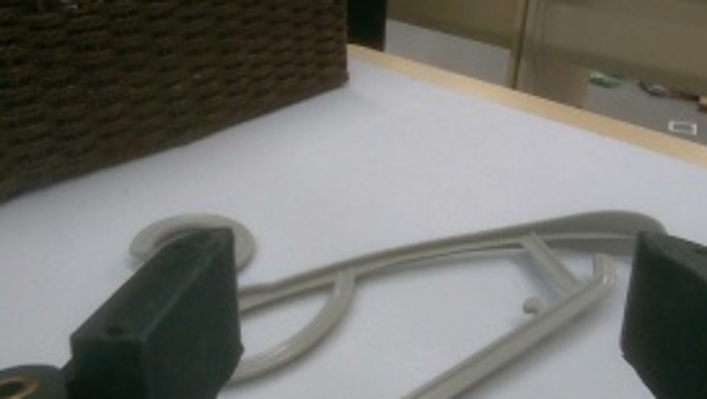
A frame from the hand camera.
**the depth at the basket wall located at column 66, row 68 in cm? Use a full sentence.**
The distance from the camera to the basket wall located at column 66, row 68 is 36.4cm.

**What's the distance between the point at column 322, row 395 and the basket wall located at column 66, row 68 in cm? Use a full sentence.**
Going straight from the point at column 322, row 395 to the basket wall located at column 66, row 68 covers 26.9cm.

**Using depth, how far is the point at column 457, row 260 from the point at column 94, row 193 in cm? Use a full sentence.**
From the point at column 457, row 260 to the point at column 94, row 193 it is 23.9cm.

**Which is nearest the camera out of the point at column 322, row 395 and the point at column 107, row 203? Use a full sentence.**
Of the point at column 322, row 395 and the point at column 107, row 203, the lower depth value goes to the point at column 322, row 395.

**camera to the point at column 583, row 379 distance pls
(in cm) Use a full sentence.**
From the viewpoint of this photo, the point at column 583, row 379 is 23.6cm away.

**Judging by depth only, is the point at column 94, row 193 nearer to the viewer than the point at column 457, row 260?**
No.

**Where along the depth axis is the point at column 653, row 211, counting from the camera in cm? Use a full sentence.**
The estimated depth of the point at column 653, row 211 from the camera is 35.2cm.

